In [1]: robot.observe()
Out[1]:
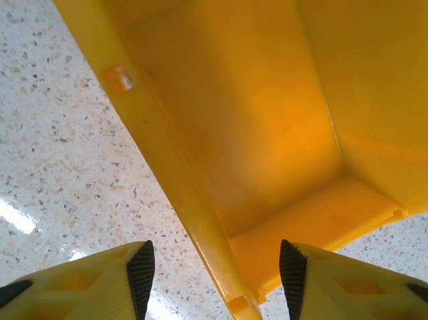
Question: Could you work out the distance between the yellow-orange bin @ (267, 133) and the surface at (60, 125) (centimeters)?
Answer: 12.0

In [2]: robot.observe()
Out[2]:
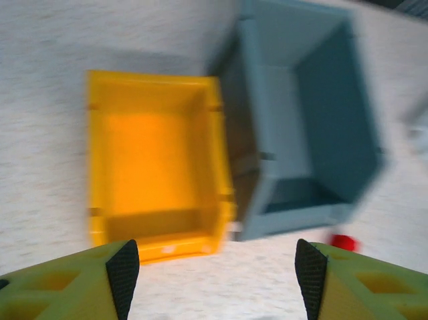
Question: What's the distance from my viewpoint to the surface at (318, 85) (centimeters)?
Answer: 34.7

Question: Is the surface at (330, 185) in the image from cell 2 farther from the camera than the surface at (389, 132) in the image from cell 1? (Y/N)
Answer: Y

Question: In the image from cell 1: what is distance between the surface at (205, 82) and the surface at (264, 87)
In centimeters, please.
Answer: 3.8

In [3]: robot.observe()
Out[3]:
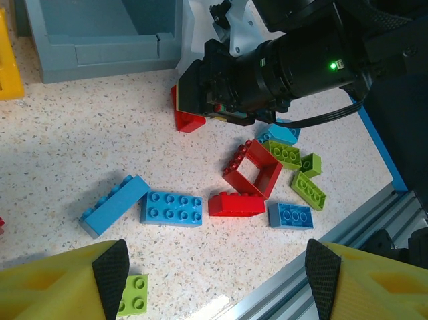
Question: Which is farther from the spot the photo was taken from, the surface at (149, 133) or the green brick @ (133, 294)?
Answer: surface at (149, 133)

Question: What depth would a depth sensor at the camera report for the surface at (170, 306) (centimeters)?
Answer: 25.6

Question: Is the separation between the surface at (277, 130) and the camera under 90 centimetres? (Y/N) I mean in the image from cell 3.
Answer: Y

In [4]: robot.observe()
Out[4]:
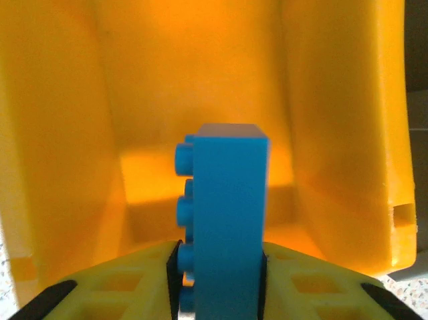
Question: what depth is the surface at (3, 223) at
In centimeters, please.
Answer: 7.1

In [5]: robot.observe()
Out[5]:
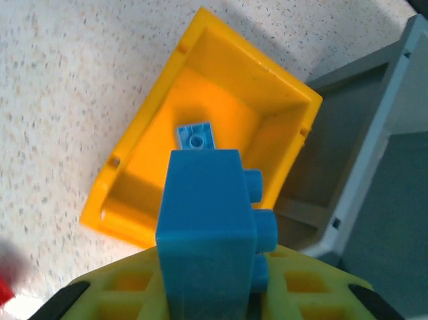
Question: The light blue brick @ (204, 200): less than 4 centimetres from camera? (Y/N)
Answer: N

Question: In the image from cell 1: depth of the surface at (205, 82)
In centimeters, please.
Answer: 14.9

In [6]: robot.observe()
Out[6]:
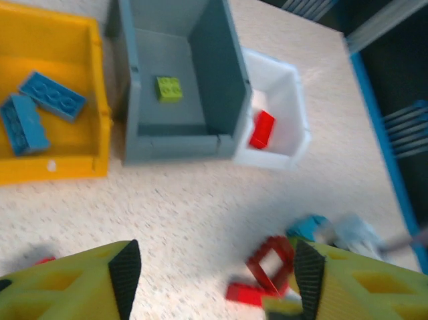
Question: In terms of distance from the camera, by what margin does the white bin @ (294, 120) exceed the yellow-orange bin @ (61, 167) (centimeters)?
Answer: 16.2

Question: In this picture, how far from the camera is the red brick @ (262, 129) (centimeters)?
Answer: 44.3

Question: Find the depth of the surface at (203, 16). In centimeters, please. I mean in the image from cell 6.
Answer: 40.8

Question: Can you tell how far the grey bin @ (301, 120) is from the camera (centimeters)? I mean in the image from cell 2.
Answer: 38.1

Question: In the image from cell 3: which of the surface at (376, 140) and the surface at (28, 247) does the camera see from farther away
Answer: surface at (376, 140)

